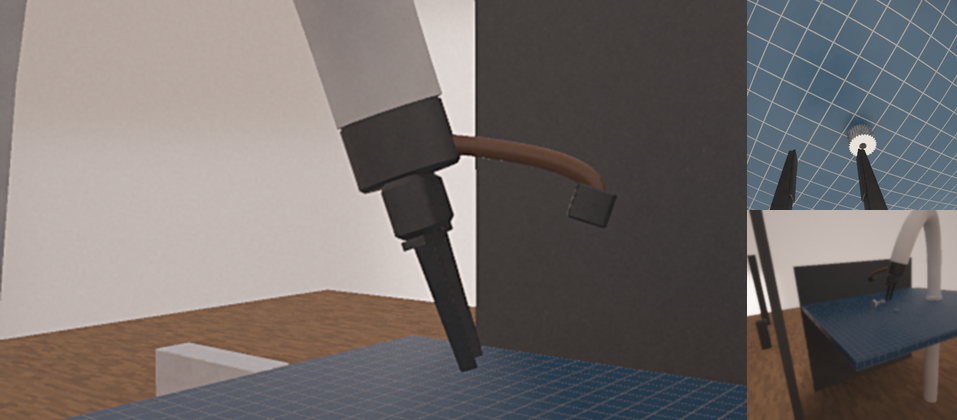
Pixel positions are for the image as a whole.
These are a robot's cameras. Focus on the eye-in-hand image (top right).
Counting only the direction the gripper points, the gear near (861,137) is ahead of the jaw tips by 39mm.
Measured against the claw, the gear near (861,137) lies right.
